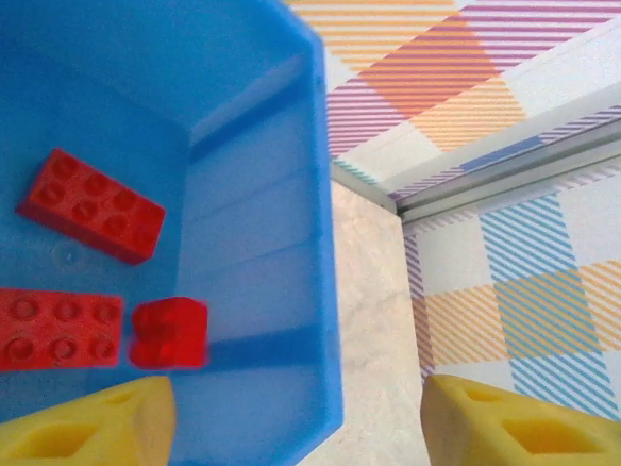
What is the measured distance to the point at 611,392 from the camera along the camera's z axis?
1.346 feet

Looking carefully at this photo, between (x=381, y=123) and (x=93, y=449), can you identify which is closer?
(x=93, y=449)

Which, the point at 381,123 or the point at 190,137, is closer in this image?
the point at 190,137

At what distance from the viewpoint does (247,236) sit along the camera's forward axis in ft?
0.720

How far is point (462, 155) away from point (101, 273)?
0.408 m

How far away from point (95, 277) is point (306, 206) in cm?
11.6

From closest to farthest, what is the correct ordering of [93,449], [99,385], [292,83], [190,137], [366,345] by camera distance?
1. [93,449]
2. [99,385]
3. [292,83]
4. [190,137]
5. [366,345]

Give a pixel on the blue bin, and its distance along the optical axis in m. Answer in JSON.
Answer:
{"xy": [279, 250], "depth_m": 0.202}

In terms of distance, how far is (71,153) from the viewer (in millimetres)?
219

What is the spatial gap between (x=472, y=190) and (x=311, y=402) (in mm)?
424

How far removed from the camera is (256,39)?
0.224m

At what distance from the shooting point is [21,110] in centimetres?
20.4

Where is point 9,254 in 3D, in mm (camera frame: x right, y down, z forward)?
(-137, 10, 183)

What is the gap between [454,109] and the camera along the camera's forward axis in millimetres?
407

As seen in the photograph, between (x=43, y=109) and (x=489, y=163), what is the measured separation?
459 millimetres

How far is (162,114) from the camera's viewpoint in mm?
269

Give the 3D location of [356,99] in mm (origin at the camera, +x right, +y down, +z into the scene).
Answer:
(42, -121, 381)

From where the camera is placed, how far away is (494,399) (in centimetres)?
7.7
